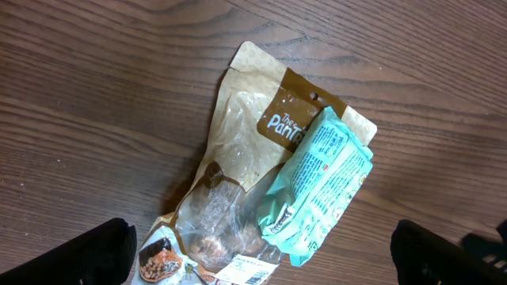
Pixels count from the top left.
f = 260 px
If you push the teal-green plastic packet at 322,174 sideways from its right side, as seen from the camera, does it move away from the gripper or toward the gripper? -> toward the gripper
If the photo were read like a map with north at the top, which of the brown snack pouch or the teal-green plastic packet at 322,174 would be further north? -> the brown snack pouch
